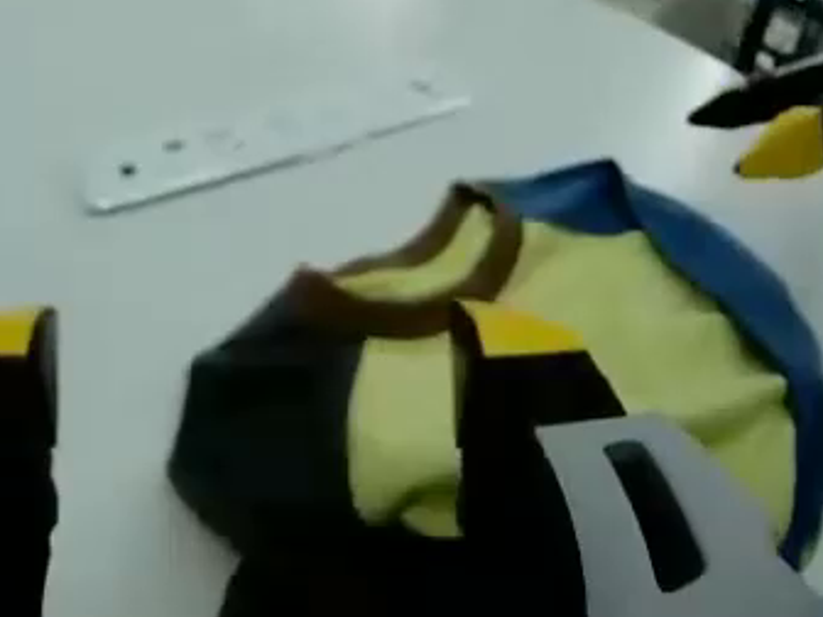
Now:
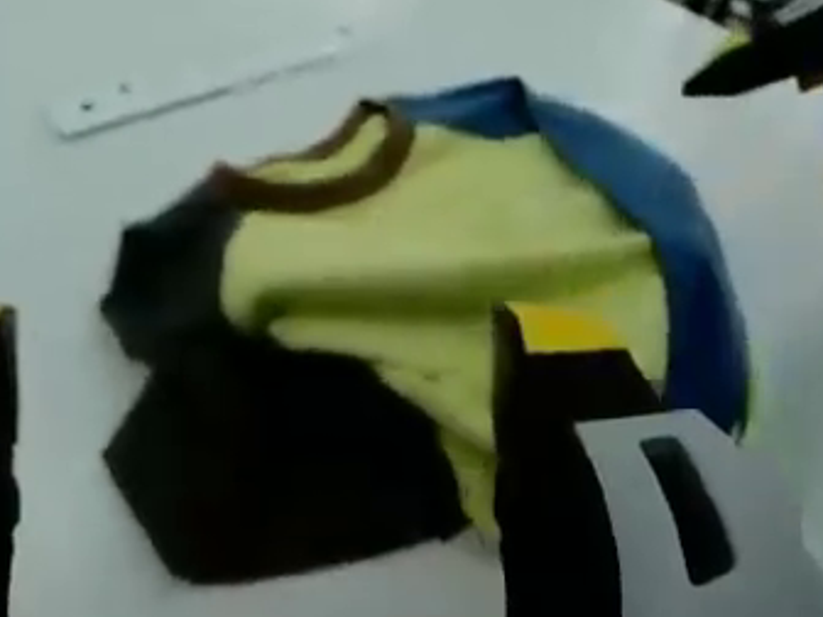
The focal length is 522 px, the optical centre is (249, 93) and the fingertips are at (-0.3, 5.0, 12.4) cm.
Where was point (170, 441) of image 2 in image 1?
out of view
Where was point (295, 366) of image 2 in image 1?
[426, 549]
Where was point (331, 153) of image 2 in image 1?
[431, 256]
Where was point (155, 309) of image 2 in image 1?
[240, 474]
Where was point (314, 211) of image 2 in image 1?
[420, 336]
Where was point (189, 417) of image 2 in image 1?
[296, 615]
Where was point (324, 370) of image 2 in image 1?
[458, 552]
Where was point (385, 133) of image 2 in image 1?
[491, 232]
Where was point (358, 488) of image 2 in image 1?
out of view
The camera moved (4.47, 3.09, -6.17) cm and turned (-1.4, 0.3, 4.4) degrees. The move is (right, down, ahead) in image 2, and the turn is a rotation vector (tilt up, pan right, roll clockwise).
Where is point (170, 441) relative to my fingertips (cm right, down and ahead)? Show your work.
In image 1: out of view, so can't triangulate
Depth ≈ 14.5 cm
Right of the camera ≈ -2.6 cm
Down from the camera ≈ 11.7 cm
From the fingertips = (right, down, depth) − fingertips = (-2.6, 11.7, 14.5) − (-0.3, 5.0, 12.4) = (-2.3, 6.7, 2.1) cm
Would closing now pinch that exact spot? no
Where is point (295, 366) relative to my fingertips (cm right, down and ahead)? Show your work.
In image 1: (426, 549)
Lens distortion: too large to triangulate
Depth ≈ 16.6 cm
Right of the camera ≈ 1.6 cm
Down from the camera ≈ 9.7 cm
From the fingertips = (right, down, depth) − fingertips = (1.6, 9.7, 16.6) − (-0.3, 5.0, 12.4) = (1.9, 4.7, 4.2) cm
Would closing now pinch that exact spot? no
